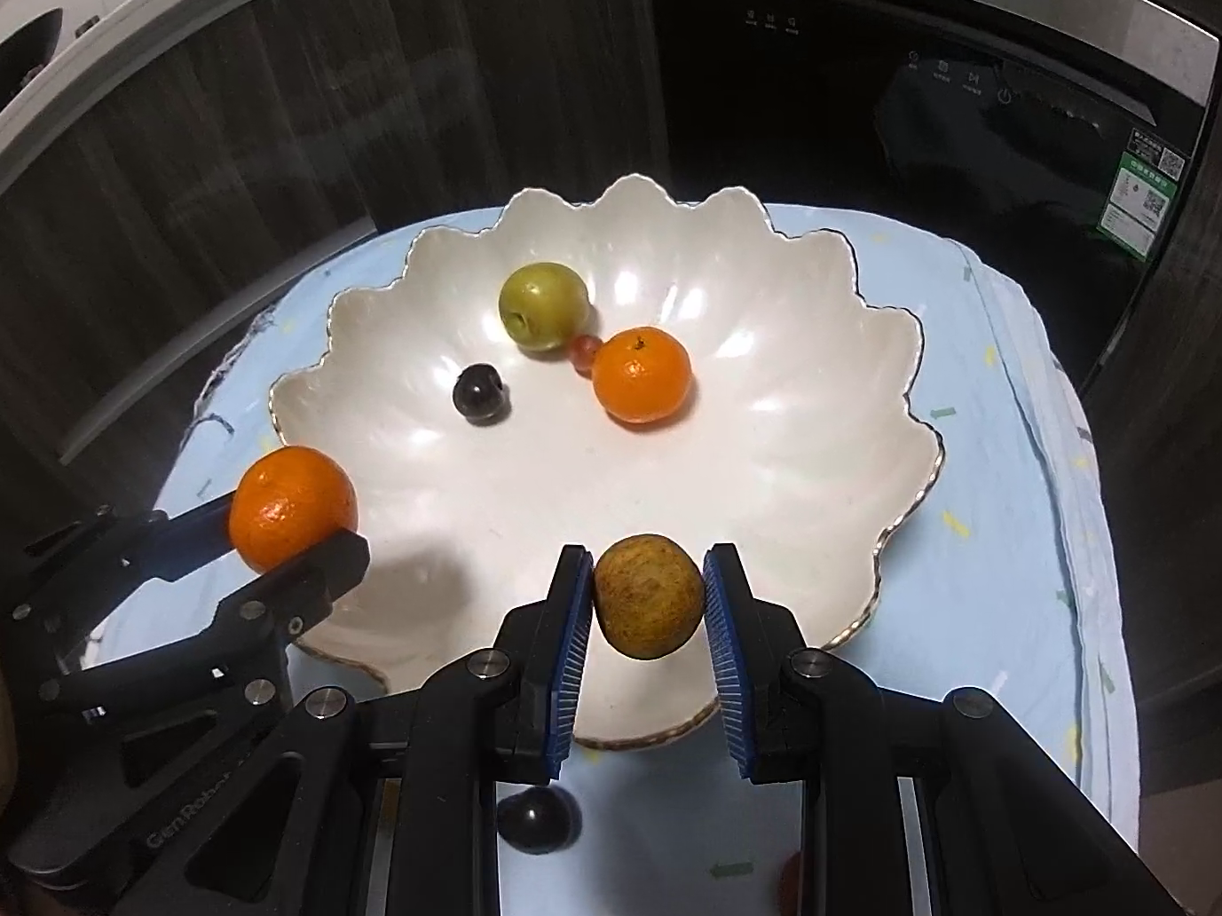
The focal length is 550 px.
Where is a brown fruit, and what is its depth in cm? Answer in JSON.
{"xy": [646, 580], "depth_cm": 10.9}
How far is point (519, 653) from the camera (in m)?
0.083
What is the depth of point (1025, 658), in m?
0.165
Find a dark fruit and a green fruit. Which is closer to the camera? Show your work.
Dark fruit: at (538, 820), depth ≈ 14.1 cm
Green fruit: at (542, 304), depth ≈ 26.6 cm
Depths: 14.1 < 26.6
Closer: dark fruit
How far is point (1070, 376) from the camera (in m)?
0.347
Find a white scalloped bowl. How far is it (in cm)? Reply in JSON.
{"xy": [799, 456], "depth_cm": 22.9}
